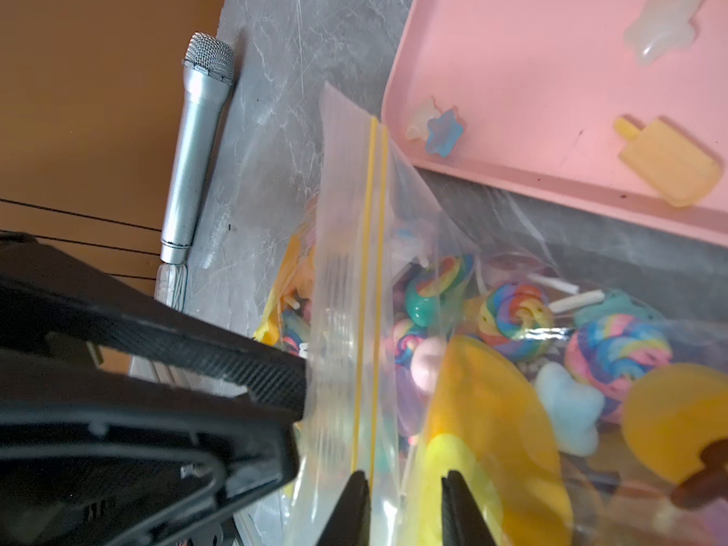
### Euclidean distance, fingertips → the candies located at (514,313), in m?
~0.061 m

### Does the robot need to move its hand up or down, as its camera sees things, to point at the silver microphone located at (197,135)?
up

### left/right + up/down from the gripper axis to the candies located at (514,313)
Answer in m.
right 0.036 m, then up 0.025 m

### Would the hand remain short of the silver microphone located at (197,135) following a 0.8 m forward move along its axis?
nope

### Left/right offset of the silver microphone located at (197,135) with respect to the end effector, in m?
left 0.225 m

